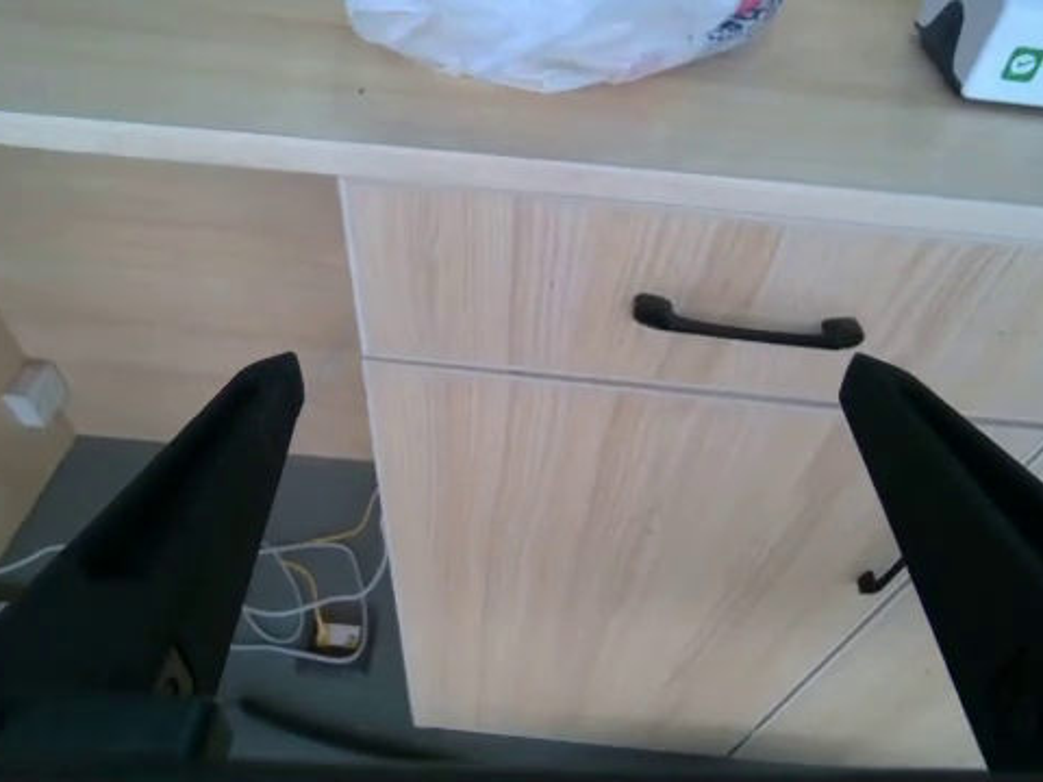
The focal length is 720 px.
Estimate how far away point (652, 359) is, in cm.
42.5
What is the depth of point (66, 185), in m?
0.930
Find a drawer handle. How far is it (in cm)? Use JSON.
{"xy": [652, 311], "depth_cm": 38.7}
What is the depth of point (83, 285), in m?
1.055
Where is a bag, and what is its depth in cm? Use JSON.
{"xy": [533, 44], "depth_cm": 34.1}
